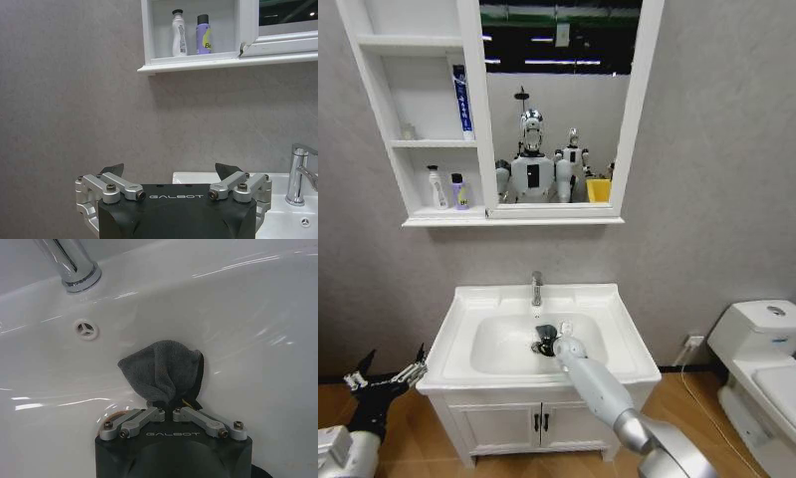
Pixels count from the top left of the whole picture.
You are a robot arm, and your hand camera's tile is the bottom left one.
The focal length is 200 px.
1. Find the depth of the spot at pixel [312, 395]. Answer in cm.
19.9 cm
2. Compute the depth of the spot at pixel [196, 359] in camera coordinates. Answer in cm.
20.8 cm
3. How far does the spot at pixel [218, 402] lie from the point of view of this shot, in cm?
22.2 cm
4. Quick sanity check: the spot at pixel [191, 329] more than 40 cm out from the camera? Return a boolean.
false
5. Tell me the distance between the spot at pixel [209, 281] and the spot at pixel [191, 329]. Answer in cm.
4.8 cm
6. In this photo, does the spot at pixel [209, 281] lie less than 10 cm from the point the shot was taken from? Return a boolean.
false
